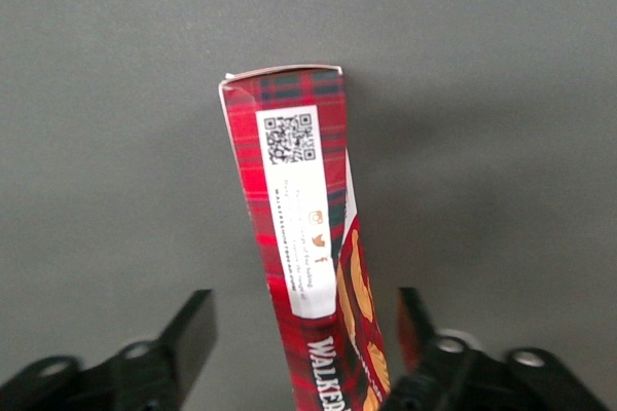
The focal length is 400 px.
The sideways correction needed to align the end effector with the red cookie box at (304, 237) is 0.3 cm right.
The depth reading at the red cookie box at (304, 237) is 13.2 cm.
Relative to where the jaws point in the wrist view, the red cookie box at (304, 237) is 3.5 cm up.
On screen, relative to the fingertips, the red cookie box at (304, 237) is higher.
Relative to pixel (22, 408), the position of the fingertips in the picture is higher.
